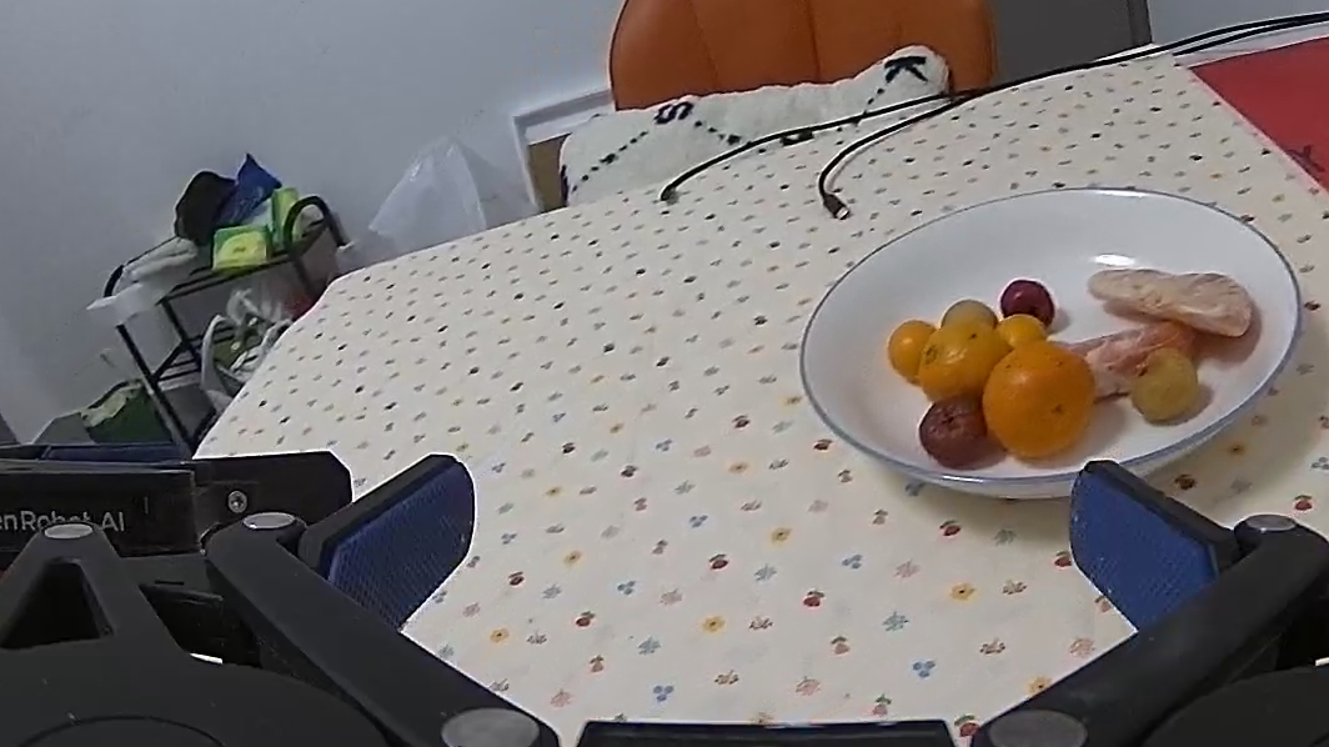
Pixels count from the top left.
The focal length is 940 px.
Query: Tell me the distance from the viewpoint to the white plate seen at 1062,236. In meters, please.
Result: Approximately 0.433 m
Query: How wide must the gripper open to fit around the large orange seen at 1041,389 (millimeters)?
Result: Approximately 42 mm
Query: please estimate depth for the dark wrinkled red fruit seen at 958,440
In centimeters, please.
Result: Approximately 33.3 cm
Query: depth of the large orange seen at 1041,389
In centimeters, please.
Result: Approximately 31.9 cm
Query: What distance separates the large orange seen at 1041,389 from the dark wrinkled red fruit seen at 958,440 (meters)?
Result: Approximately 0.036 m
